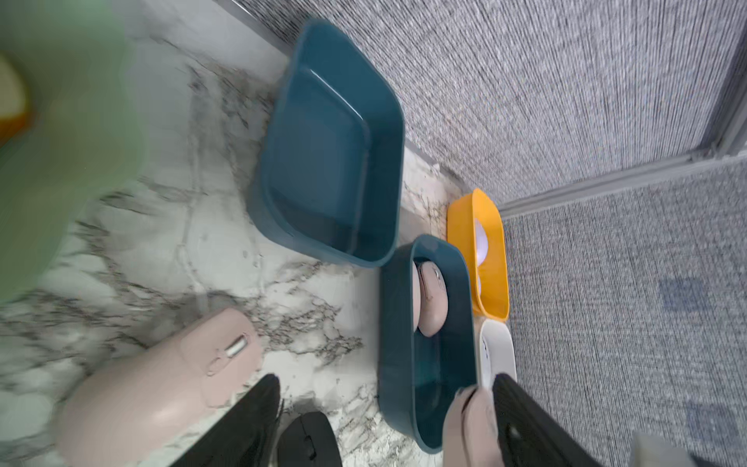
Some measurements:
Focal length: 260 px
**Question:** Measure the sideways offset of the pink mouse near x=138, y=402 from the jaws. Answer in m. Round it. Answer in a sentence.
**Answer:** Taken left-right from the claw, the pink mouse near x=138, y=402 is located 0.14m to the left.

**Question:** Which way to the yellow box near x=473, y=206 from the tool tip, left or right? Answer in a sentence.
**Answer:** In this image, the yellow box near x=473, y=206 sits on the gripper's right.

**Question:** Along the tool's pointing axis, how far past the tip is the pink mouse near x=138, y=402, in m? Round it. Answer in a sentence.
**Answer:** In the pointing direction, the distance still to close between the jaws and the pink mouse near x=138, y=402 is 0.03m.

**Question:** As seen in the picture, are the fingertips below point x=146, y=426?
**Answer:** No.

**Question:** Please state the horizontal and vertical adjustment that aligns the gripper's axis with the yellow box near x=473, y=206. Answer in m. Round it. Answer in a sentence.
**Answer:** To line the gripper up with the yellow box near x=473, y=206 in its own frame, it should move 0.17m to the right and 0.08m down.

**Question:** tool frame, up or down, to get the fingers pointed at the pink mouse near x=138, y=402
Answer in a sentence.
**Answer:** In the tool frame, the vertical direction toward the pink mouse near x=138, y=402 is down.

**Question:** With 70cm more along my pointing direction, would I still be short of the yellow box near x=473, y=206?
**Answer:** no

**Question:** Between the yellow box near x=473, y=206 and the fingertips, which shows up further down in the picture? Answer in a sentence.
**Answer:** The fingertips are further down in the picture.

